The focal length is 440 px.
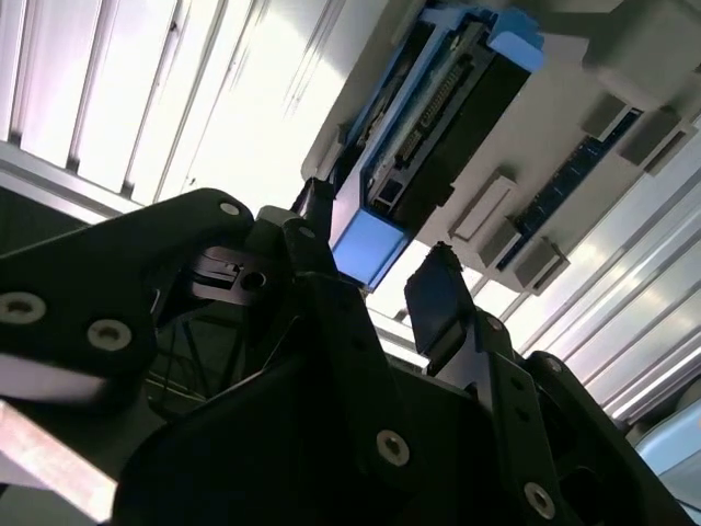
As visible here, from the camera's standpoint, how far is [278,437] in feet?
0.219

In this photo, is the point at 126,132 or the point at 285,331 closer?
the point at 285,331

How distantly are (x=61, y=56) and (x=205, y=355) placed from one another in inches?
49.87

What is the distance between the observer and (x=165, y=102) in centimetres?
29.1

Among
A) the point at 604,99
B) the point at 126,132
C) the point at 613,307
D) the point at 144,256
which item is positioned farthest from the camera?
the point at 613,307

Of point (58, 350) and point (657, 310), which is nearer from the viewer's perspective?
point (58, 350)

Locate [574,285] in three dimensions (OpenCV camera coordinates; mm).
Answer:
(188, 20, 360)

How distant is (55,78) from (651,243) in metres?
0.448

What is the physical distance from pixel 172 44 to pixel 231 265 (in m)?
0.237

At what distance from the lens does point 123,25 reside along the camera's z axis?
0.267 metres

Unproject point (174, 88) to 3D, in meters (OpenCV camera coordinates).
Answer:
(-0.115, -0.115, 0.286)

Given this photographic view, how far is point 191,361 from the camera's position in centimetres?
141.2

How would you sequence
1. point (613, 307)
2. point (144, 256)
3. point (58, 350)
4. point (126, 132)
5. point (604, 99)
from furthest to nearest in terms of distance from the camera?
point (613, 307) > point (126, 132) > point (604, 99) > point (144, 256) > point (58, 350)

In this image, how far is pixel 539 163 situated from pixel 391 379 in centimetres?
27.0

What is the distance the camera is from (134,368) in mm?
60

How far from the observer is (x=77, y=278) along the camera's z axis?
0.068 m

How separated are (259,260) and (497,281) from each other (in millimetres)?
286

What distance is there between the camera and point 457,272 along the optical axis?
0.465 ft

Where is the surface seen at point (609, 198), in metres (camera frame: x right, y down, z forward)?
(0.191, -0.045, 0.314)

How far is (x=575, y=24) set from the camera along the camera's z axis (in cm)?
16.8

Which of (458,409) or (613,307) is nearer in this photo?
(458,409)

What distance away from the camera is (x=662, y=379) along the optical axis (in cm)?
41.3

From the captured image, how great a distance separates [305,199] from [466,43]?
0.229ft
